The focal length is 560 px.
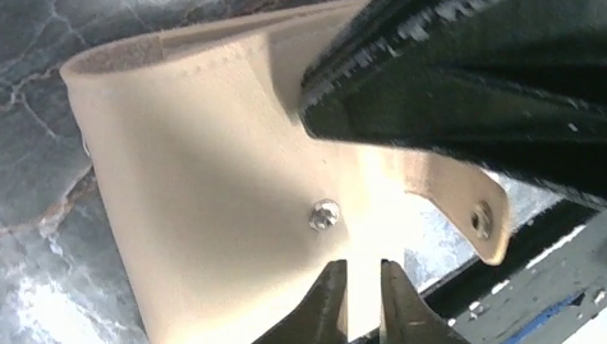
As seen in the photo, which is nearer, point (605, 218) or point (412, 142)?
point (412, 142)

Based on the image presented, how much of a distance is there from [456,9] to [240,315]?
0.303ft

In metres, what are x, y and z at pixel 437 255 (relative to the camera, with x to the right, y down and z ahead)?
(0.054, 0.033, 0.215)

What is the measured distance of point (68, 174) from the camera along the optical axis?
123 mm

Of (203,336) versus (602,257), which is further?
(602,257)

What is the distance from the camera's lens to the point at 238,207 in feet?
0.414

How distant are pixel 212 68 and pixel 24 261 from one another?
0.061 meters

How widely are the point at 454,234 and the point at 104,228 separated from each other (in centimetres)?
13.3

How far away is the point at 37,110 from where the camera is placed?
4.49 inches

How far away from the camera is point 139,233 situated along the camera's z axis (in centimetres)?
12.0

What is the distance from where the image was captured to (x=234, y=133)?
0.120 m

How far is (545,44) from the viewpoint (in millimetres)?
85

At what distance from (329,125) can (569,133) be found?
1.90 inches

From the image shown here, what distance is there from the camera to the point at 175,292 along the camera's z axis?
127 mm

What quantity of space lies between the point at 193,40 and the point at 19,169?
0.043 m

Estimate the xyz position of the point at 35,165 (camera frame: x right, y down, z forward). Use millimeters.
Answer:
(-54, -1, 119)

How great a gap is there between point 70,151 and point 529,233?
0.706 ft

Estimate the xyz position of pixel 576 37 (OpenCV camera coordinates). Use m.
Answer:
(0.042, -0.021, 0.083)

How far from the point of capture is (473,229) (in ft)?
0.448

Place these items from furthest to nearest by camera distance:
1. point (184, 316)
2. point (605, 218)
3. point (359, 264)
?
point (605, 218), point (359, 264), point (184, 316)

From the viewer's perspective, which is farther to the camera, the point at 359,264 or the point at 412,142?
the point at 359,264

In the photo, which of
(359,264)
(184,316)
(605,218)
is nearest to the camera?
(184,316)

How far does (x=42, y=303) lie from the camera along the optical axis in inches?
5.35
